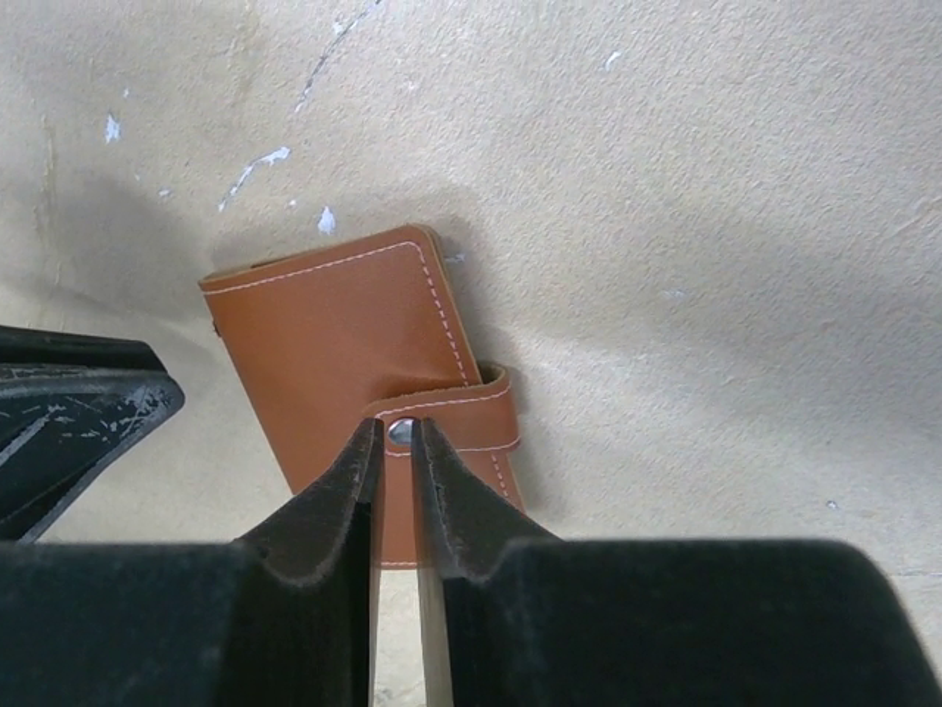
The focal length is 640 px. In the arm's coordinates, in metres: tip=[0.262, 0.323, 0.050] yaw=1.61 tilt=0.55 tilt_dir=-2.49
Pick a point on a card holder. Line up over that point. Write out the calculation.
Card holder: pixel (337, 323)
Where the gripper would land: (428, 383)
Gap right in the picture ≈ -0.025 m
Gap up in the picture ≈ 0.014 m
Picture right, in the arm's axes = (cos(yaw), sin(yaw)) = (cos(1.61), sin(1.61)) = (-0.039, 0.999)
Picture up, in the arm's axes = (-sin(yaw), cos(yaw)) = (-0.999, -0.039)
Move = gap right × picture right + gap up × picture up = -0.025 × (-0.039, 0.999) + 0.014 × (-0.999, -0.039) = (-0.013, -0.026) m
New position = tip + move = (0.262, 0.323) + (-0.013, -0.026) = (0.249, 0.297) m
Distance to move = √((-0.013)² + (-0.026)²) = 0.029 m
Lined up before moving (within 0.02 m)? 0.029 ≥ 0.02, so no
